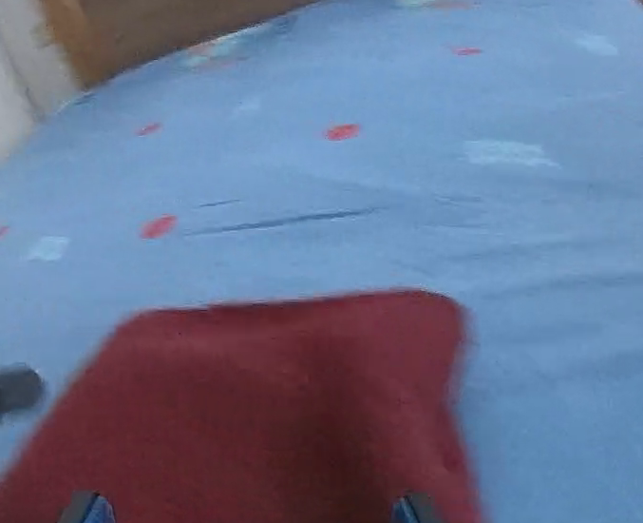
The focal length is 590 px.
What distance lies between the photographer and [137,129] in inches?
41.09

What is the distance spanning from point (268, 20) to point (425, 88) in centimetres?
102.2

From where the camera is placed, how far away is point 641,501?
0.24 meters

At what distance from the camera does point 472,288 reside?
41.2 centimetres

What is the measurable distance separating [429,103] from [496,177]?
233 mm

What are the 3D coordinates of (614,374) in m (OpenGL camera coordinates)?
(0.171, -0.059, -0.312)

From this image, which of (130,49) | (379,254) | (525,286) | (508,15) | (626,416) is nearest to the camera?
(626,416)

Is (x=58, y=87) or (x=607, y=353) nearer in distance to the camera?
(x=607, y=353)

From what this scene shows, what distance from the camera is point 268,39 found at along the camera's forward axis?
1370 millimetres

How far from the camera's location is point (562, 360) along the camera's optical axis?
0.33 m

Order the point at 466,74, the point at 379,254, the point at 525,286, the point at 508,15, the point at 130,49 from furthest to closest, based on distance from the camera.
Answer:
1. the point at 130,49
2. the point at 508,15
3. the point at 466,74
4. the point at 379,254
5. the point at 525,286

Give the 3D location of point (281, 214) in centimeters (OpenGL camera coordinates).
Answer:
(-3.8, 4.6, -58.4)

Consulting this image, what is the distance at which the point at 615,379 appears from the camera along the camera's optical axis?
1.013 ft

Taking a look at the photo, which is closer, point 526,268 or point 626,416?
point 626,416

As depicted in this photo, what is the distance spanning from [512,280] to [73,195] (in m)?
0.69

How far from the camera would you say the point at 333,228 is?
0.53 meters

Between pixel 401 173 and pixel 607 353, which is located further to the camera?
pixel 401 173

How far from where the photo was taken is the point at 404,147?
25.16 inches

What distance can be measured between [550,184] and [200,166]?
1.473ft

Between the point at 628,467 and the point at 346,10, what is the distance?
1.30m

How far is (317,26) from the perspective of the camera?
1.31 metres

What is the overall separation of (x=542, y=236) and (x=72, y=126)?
3.865ft

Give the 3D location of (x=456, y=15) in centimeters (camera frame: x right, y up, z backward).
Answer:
(27.2, 48.8, -109.0)
